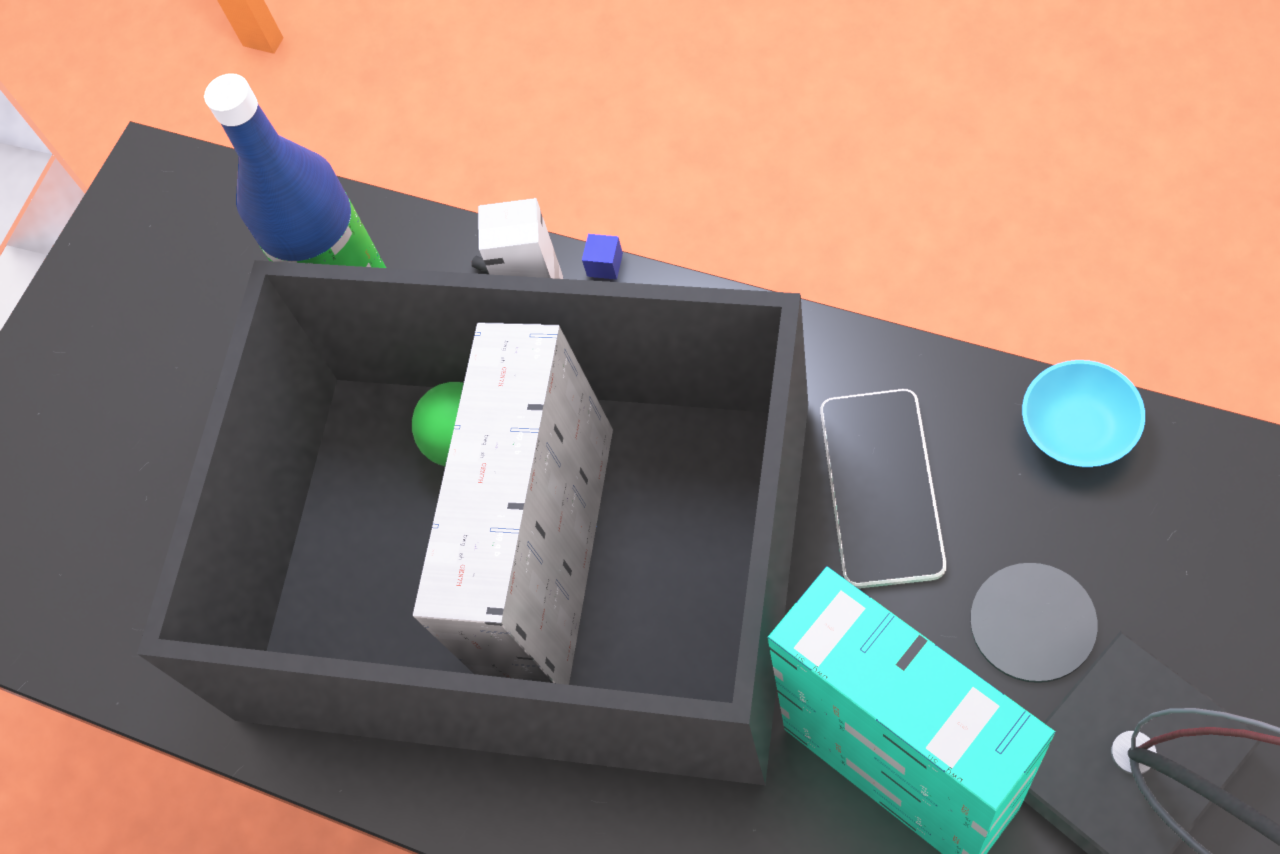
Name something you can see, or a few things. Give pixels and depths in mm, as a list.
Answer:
- box [903, 718]: 838 mm
- block [602, 256]: 1224 mm

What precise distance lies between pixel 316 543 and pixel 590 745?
0.30 metres

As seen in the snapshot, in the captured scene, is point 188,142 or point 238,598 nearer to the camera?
point 238,598

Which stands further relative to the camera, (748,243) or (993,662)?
(748,243)

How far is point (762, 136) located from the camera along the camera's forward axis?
220.0 centimetres

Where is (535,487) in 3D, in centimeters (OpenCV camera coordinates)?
(-7.0, 4.0, 99.6)

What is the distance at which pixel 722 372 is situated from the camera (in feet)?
3.67

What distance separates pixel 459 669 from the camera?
1.11 meters

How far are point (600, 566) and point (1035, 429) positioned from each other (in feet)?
1.13

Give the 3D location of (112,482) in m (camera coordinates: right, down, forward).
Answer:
(-0.433, 0.046, 1.223)

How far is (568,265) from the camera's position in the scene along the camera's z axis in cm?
125.6

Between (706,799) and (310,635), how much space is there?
32.8 centimetres

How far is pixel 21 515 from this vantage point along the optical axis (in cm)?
122.1

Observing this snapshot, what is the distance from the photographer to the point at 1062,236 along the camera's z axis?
2.06 meters

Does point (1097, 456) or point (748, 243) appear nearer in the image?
point (1097, 456)

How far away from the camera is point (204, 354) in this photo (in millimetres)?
1266

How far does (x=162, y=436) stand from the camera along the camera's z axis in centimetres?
123.6

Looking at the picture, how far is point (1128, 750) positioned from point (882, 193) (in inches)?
49.92
